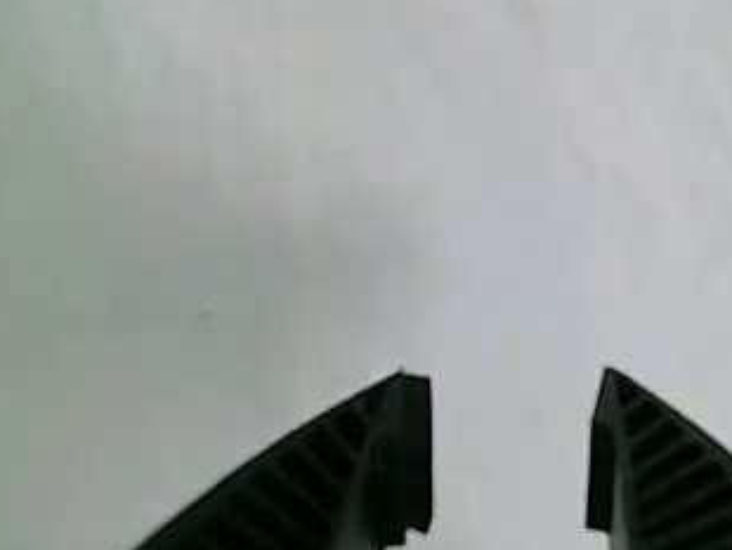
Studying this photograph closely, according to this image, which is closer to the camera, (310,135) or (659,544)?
(659,544)

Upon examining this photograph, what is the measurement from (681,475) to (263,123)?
0.369ft

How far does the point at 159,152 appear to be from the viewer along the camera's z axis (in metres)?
0.201

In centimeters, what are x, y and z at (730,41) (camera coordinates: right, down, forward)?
(6.0, -3.9, 17.1)

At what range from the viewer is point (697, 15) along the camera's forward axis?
0.566ft

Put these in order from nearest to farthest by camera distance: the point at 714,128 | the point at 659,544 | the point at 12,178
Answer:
the point at 659,544 → the point at 714,128 → the point at 12,178

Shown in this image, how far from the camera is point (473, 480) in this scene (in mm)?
188

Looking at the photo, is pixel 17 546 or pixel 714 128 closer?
pixel 714 128

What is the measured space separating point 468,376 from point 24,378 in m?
0.086

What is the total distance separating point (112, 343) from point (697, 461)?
0.414 feet

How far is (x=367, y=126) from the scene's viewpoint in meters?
0.190

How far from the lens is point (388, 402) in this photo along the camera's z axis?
0.420 ft

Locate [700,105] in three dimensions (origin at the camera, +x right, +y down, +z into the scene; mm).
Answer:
(56, -28, 173)

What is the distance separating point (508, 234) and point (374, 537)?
0.253 feet

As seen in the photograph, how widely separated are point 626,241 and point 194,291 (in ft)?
0.261

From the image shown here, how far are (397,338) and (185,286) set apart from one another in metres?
0.041

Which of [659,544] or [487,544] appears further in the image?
[487,544]

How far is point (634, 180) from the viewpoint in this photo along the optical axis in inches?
6.98

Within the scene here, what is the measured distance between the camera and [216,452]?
0.202m

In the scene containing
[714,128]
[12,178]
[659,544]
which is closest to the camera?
[659,544]

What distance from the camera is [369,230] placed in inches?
7.52

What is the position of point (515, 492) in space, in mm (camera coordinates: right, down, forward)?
(26, 38, 186)

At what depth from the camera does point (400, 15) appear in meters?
0.187
